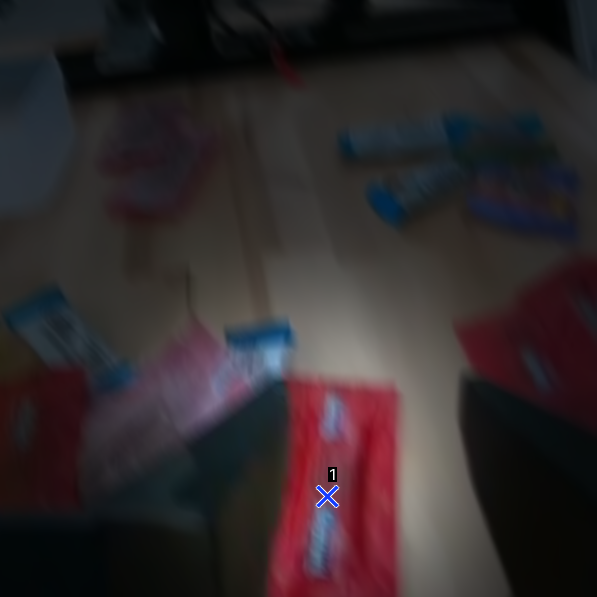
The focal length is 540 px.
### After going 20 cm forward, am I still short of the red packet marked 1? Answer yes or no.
No.

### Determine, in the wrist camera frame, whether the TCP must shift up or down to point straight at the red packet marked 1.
down

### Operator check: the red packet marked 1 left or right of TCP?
left

